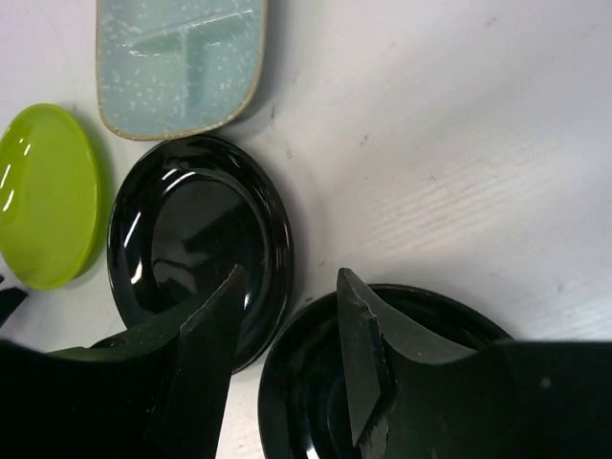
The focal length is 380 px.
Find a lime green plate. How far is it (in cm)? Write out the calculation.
Position in the image: (50, 182)
Edge pixels: (50, 104), (50, 288)
Size in the image = 288 - 104 = 184 px
Actual size ≈ 15.1 cm
Distance = focal length · actual size / size in the image = 380 · 15.1 / 184 = 31.2 cm
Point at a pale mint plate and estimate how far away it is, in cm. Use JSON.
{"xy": [179, 61], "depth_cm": 24.0}
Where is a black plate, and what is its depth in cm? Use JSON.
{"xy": [198, 210], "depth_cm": 23.7}
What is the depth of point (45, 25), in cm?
32.4
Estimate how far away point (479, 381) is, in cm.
3.6
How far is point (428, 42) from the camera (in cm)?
17.8
